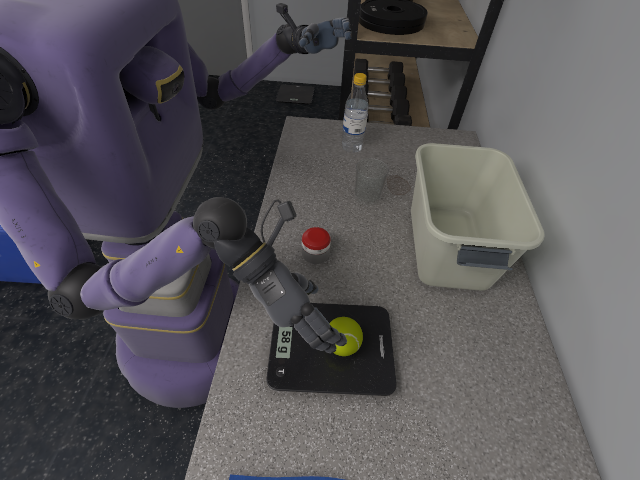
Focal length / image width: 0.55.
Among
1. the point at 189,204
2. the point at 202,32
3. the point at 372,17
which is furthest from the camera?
the point at 202,32

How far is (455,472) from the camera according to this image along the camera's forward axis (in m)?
0.546

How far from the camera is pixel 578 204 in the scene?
0.659m

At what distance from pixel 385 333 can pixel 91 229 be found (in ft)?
2.087

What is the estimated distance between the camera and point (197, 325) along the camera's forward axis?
46.32 inches

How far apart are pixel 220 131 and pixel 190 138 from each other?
1.968 m

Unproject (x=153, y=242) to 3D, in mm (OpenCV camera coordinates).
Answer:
(-235, 4, 514)

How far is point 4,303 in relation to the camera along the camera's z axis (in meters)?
1.718

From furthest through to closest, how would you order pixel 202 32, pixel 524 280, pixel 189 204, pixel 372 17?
pixel 202 32, pixel 189 204, pixel 372 17, pixel 524 280

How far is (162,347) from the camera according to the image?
127.9cm

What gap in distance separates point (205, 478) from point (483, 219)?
0.748 metres

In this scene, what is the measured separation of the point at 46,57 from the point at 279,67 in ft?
9.834

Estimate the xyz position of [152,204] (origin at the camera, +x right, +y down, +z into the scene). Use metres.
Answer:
(-0.348, -0.074, 0.755)

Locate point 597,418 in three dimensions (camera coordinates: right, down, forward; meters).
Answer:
(0.435, 0.280, 0.570)

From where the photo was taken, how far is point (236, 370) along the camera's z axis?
0.635 m

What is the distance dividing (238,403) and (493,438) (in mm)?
413

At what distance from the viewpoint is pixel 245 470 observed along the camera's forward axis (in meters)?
0.538

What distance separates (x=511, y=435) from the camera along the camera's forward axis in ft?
1.912

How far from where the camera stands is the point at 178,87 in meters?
0.717

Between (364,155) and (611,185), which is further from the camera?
(364,155)

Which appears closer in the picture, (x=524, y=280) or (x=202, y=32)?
(x=524, y=280)

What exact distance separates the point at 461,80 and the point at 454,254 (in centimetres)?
99.6

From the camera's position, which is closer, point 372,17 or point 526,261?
point 526,261
